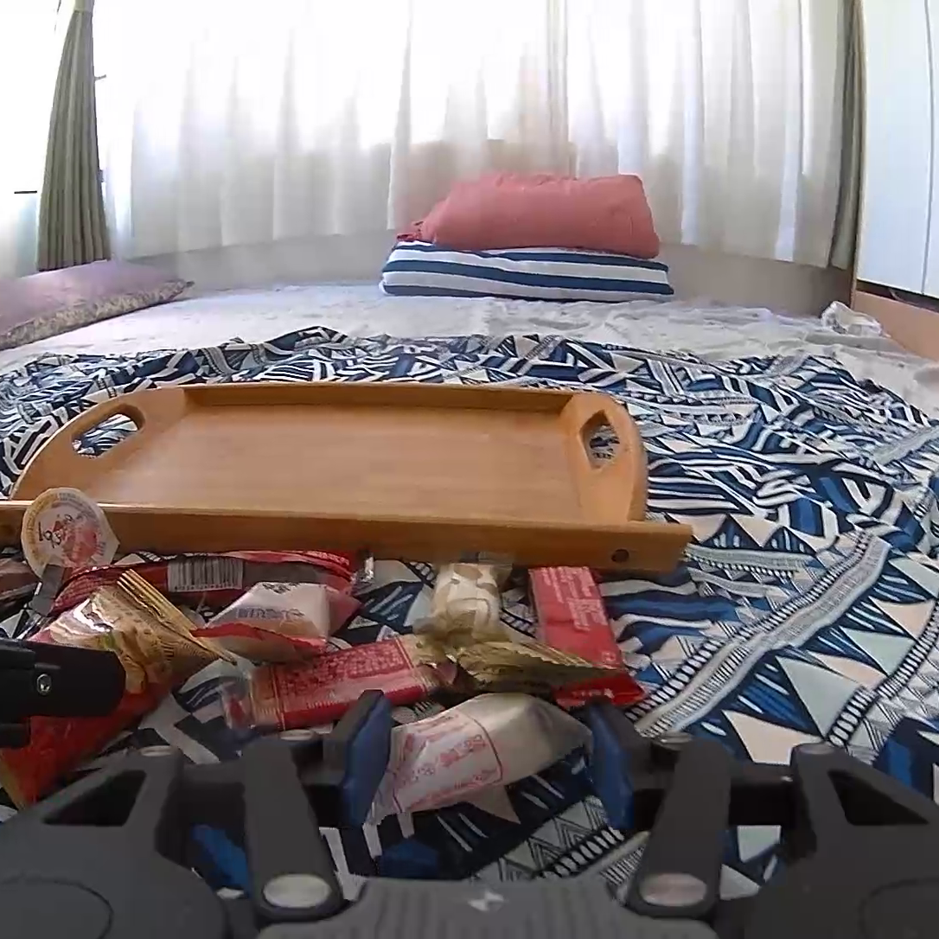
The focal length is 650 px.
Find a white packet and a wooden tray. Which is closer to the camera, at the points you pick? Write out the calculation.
White packet: pixel (483, 743), depth ≈ 13.4 cm
Wooden tray: pixel (392, 469), depth ≈ 38.0 cm
Compare the depths: 13.4 < 38.0
Answer: white packet
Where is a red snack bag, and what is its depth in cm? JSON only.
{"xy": [281, 696], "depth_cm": 19.7}
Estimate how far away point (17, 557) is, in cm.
28.1
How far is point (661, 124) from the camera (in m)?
1.47
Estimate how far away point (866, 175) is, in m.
1.29
